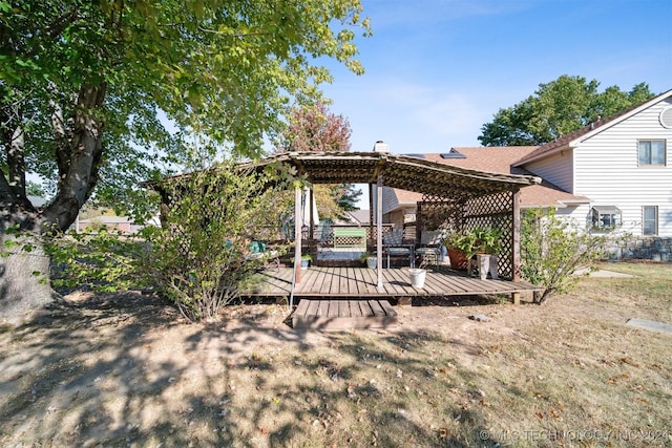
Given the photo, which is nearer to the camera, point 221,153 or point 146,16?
point 146,16

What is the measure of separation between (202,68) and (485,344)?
4.72 metres

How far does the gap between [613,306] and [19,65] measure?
31.5 feet

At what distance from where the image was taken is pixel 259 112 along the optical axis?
106 inches

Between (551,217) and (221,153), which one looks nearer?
(221,153)

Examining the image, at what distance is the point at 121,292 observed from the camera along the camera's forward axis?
263 inches

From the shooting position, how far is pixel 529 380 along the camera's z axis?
3006 mm

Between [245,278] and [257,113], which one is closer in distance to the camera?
[257,113]

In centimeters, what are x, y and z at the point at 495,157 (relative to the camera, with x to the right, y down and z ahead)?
(901, -375, 1595)

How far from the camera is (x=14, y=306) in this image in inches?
177

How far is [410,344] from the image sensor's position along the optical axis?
3.90 metres

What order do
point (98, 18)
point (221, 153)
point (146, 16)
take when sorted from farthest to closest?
1. point (221, 153)
2. point (98, 18)
3. point (146, 16)

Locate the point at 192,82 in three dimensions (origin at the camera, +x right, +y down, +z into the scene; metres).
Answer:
(-1.23, -1.21, 2.41)

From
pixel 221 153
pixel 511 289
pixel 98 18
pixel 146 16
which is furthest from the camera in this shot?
pixel 511 289

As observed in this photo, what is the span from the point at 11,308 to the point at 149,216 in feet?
10.2

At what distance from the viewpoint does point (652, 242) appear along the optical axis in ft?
38.8

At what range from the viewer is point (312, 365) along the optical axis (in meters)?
3.31

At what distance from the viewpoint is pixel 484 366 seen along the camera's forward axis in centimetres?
329

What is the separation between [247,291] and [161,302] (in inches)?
77.1

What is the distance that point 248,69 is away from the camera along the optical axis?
3709 millimetres

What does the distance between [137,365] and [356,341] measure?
2.71 metres

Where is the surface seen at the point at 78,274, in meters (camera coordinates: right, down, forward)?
(-3.29, 0.64, 3.59)

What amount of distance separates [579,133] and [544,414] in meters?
15.1
